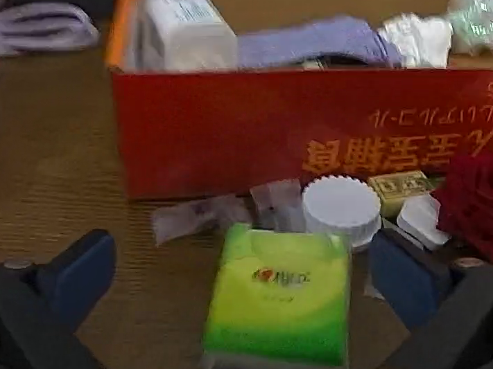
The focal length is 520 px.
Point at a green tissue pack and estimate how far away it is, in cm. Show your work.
Position in the image: (282, 288)
Edges: (212, 298), (348, 304)
Size in the image = √((348 − 212)² + (304 − 298)²) = 136 px
True size ≈ 4.8 cm
Depth = focal length × true size / size in the image = 520 × 4.8 / 136 = 18.4 cm
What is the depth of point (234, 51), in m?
0.301
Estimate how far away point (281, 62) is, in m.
0.340
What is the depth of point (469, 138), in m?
0.258
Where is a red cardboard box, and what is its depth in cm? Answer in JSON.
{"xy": [205, 131], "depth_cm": 23.6}
